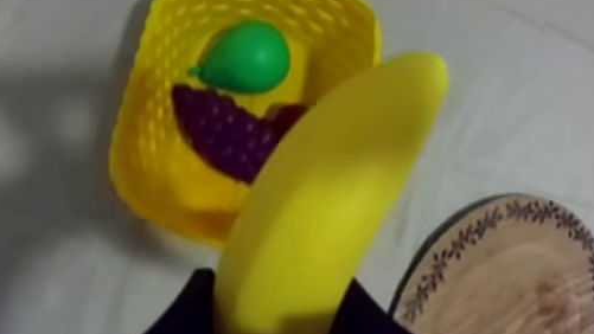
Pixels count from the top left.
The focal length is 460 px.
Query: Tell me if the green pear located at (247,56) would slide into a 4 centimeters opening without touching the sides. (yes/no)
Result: no
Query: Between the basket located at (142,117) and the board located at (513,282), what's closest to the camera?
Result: the basket
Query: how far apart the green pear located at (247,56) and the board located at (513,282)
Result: 37.6 centimeters
